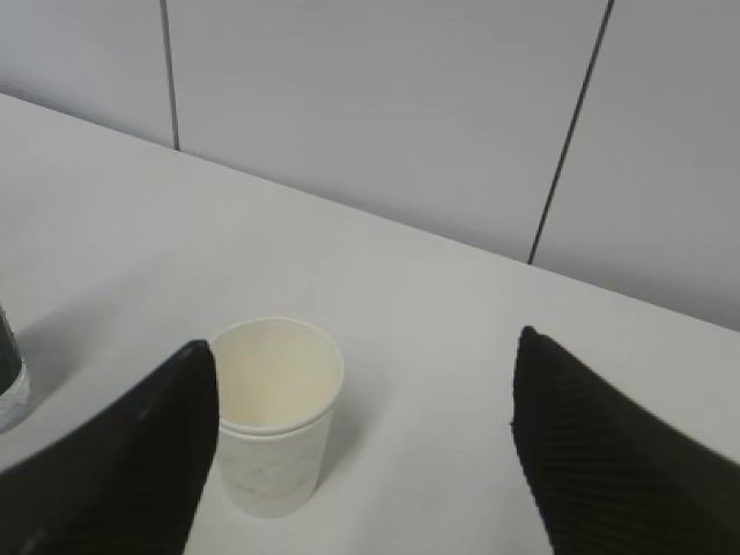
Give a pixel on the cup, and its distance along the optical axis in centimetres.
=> (276, 411), 31.7 cm
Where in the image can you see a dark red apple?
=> I can't answer that: there isn't a dark red apple in the photo.
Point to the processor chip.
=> This photo doesn't show any processor chip.
